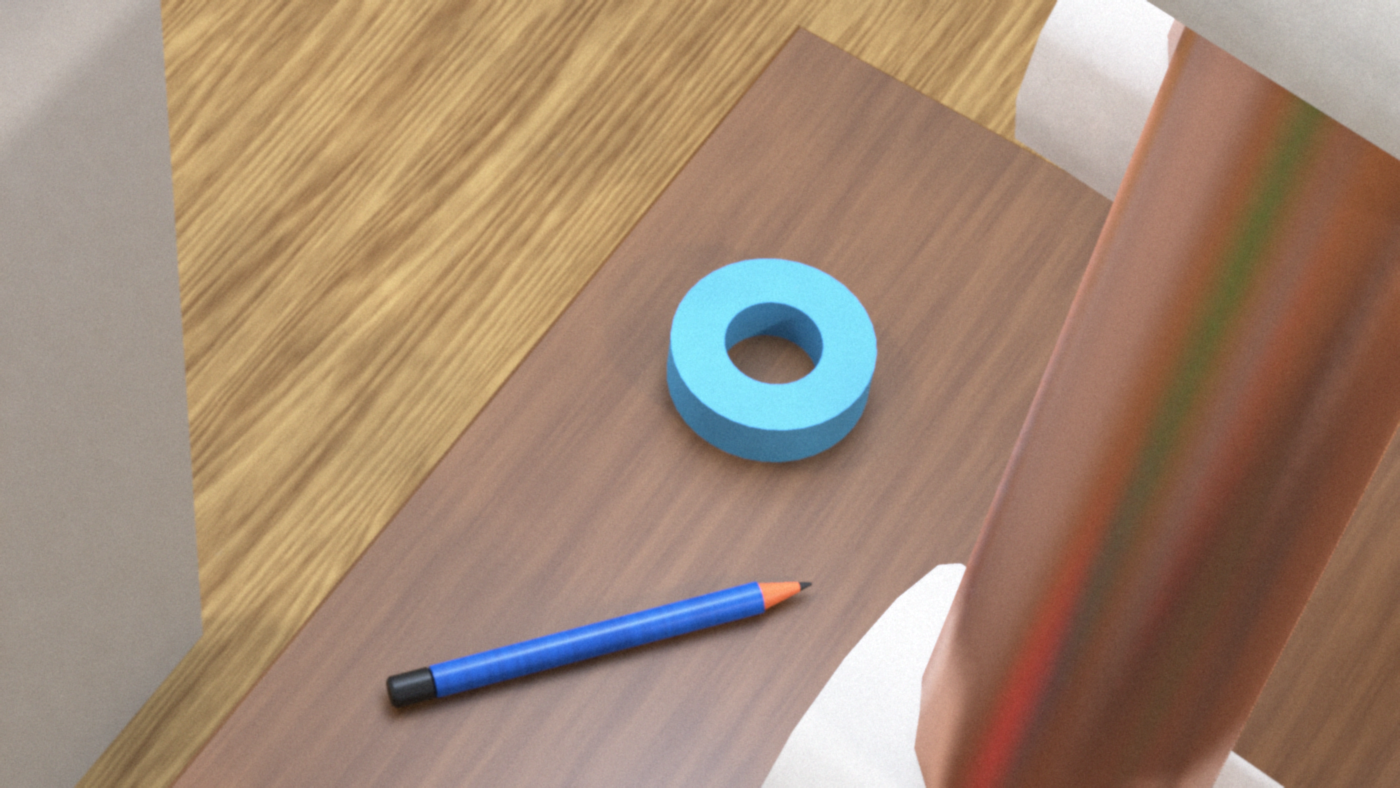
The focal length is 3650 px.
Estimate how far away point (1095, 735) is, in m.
0.850
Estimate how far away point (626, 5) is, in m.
2.229
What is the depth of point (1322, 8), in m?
0.683
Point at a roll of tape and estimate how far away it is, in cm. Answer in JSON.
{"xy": [755, 405], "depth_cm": 115.7}
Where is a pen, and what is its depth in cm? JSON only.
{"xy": [586, 642], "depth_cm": 111.6}
